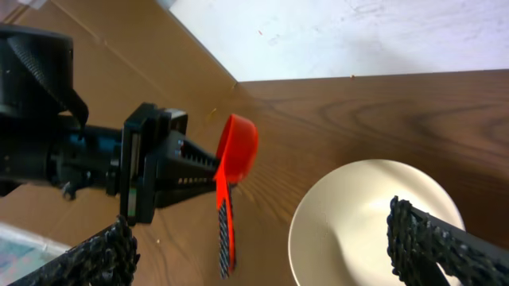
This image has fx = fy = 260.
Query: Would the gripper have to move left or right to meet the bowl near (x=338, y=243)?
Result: Right
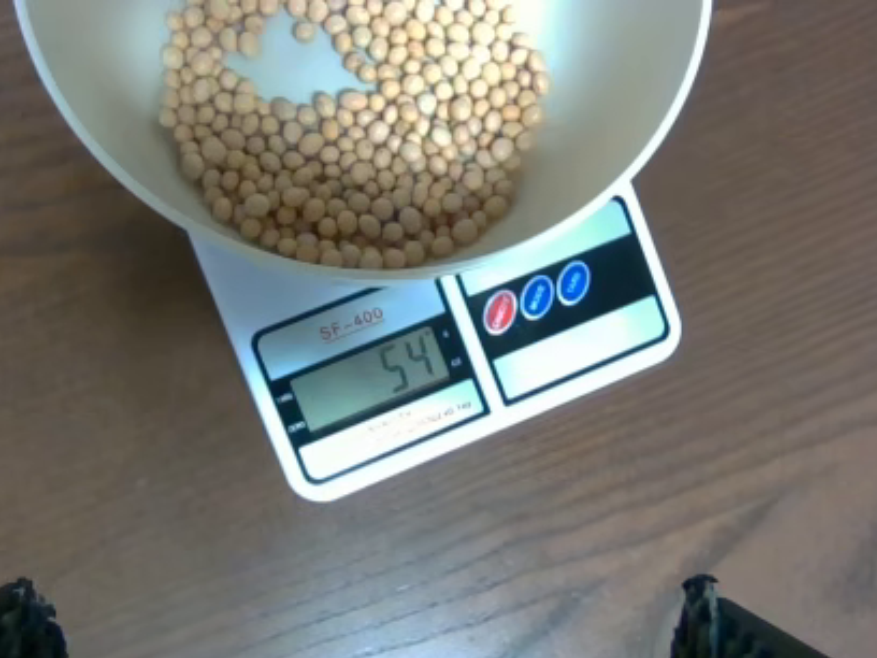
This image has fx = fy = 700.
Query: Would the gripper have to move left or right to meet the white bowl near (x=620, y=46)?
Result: Right
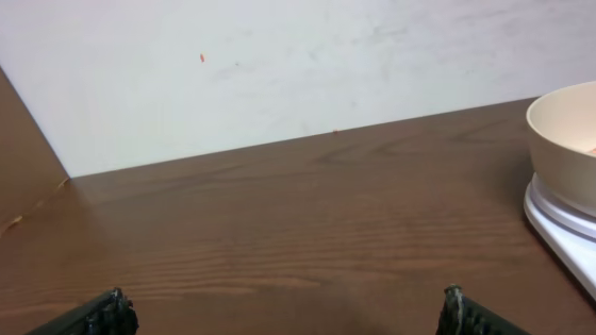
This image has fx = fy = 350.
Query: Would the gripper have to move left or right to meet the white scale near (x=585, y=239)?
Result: Right
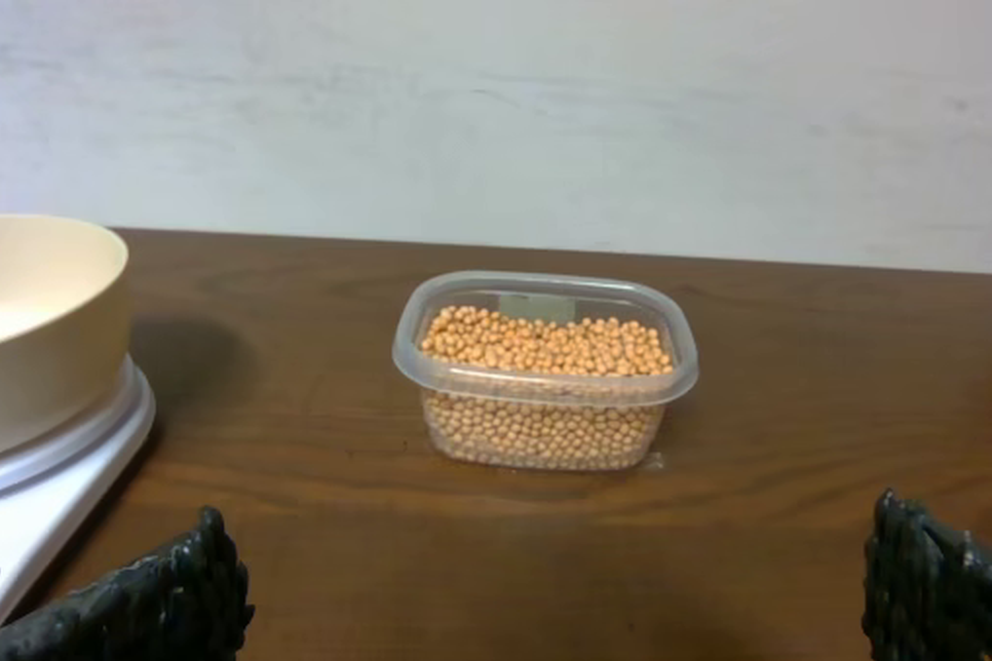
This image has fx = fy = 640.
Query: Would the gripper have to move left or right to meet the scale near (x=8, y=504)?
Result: Left
